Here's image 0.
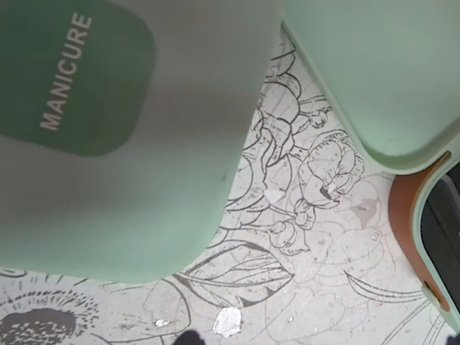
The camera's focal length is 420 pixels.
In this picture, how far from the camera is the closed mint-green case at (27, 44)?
12.1 cm
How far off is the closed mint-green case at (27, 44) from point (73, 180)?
3.6 cm
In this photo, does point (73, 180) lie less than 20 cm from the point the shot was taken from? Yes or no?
yes
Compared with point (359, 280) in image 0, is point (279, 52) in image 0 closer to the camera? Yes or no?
yes
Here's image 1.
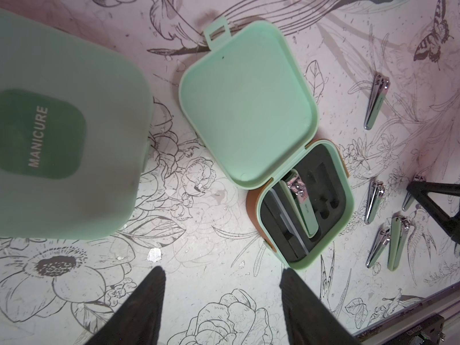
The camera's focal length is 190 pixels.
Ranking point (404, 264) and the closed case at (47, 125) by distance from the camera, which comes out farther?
point (404, 264)
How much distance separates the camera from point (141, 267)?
16.0 cm
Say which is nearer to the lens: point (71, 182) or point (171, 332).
point (71, 182)
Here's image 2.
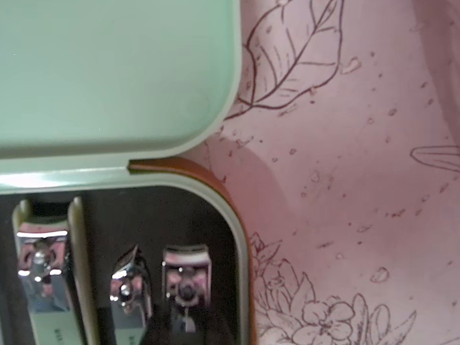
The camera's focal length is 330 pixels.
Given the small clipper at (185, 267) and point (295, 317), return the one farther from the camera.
point (295, 317)
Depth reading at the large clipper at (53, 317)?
9.3 cm
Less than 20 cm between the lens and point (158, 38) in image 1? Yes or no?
yes
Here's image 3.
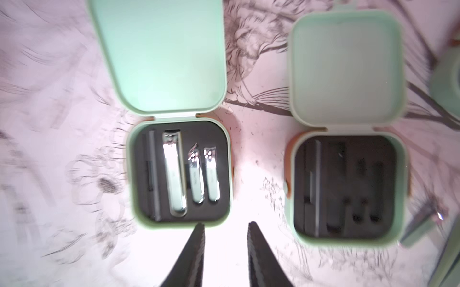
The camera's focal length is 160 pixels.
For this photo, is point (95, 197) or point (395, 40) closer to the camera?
point (395, 40)
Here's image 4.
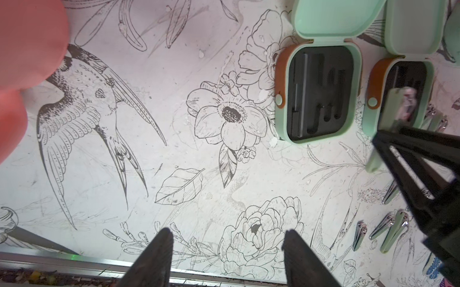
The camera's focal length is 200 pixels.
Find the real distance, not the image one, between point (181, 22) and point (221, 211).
20.0 cm
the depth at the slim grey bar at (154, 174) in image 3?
17.0 cm
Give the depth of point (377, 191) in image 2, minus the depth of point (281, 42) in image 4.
-9.1 cm
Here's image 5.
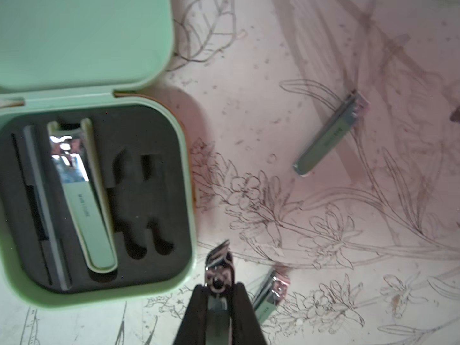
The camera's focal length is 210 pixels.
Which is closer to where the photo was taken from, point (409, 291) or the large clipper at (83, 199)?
the large clipper at (83, 199)
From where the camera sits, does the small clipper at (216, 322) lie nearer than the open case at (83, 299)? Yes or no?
yes
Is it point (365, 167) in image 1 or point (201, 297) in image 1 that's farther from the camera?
point (365, 167) in image 1
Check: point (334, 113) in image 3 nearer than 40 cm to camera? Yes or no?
yes
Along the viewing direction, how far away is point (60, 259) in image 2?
8.9 cm
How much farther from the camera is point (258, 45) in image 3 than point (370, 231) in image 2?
4.5 cm
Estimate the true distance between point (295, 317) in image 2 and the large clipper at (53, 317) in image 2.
8.4 cm
